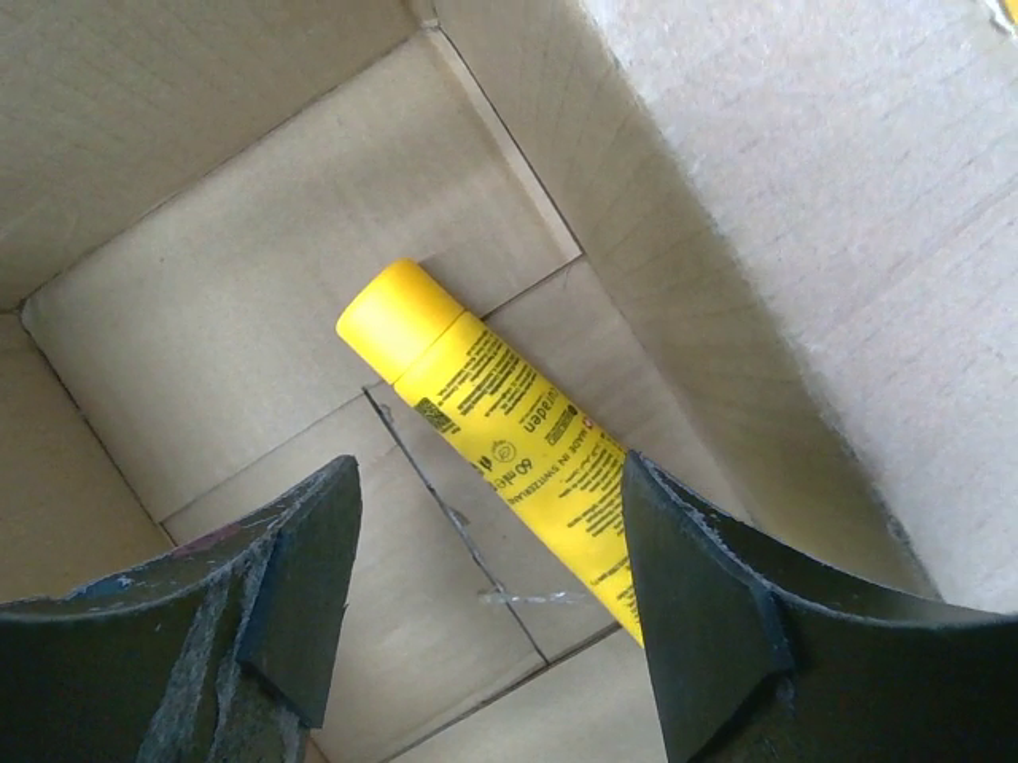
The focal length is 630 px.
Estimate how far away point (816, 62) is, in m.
0.089
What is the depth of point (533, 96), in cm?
12.7
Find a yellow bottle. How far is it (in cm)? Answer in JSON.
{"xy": [538, 452], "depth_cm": 16.3}
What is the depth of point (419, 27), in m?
0.180
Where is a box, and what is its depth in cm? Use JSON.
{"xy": [729, 213], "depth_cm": 8.6}
